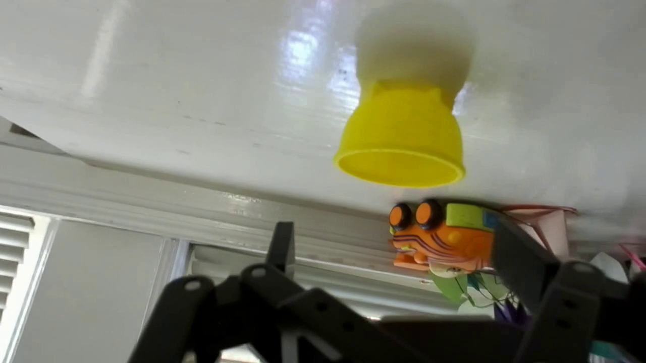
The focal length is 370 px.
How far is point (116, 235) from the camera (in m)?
0.50
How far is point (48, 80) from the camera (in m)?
0.23
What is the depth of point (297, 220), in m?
0.49
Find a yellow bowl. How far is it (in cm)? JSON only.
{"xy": [400, 147], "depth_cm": 14.4}
